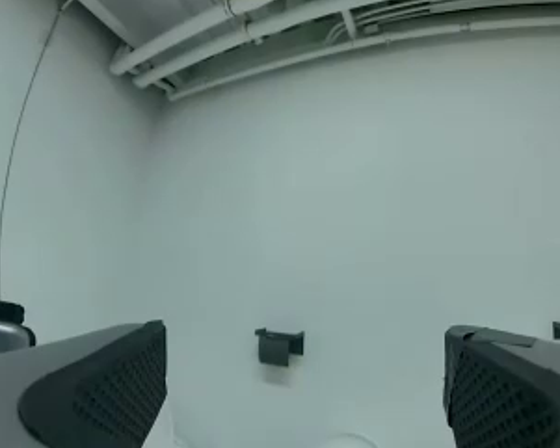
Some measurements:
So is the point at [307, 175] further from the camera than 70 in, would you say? No.
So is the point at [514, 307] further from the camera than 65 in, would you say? No.
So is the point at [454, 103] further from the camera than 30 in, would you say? Yes.
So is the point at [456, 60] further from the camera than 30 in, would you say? Yes.
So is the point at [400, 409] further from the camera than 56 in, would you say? No.
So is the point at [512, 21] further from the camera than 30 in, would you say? Yes.
